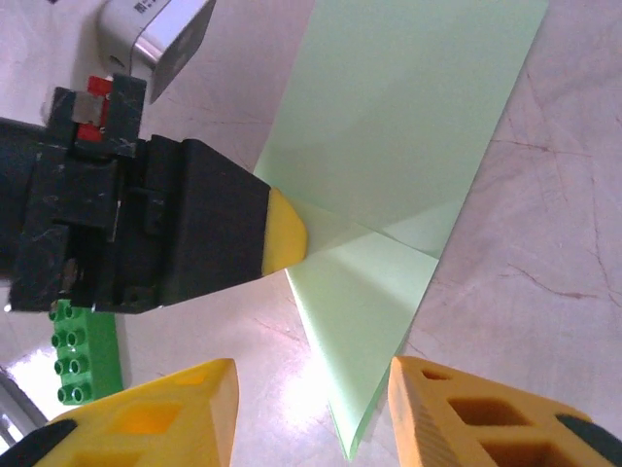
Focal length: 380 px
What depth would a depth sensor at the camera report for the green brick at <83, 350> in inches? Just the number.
8.7

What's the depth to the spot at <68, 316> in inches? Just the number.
8.8

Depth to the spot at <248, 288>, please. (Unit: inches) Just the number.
7.7

